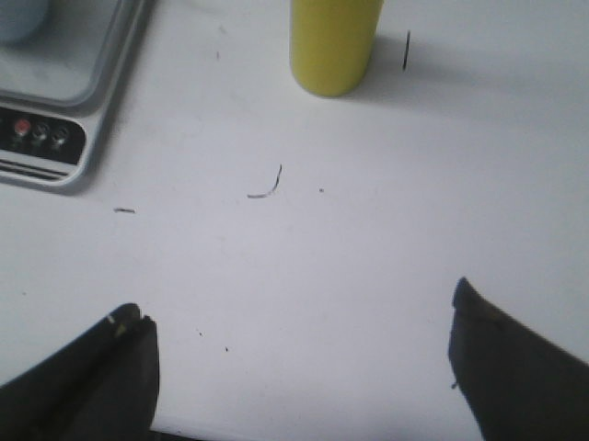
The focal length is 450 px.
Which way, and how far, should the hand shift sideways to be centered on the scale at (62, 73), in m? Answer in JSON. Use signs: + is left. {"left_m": 0.175}
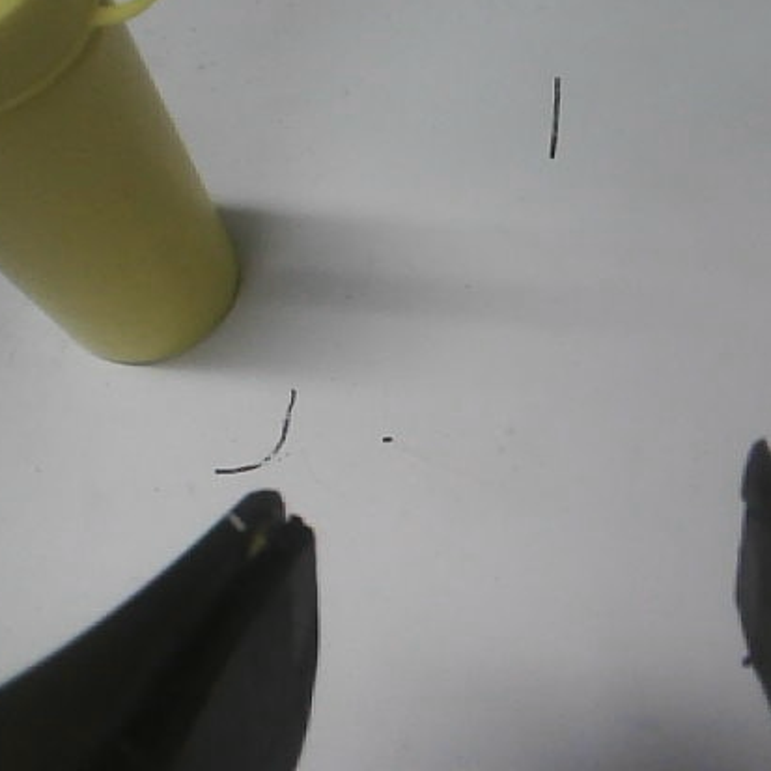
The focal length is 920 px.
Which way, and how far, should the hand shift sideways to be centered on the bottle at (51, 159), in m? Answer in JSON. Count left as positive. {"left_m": 0.105}
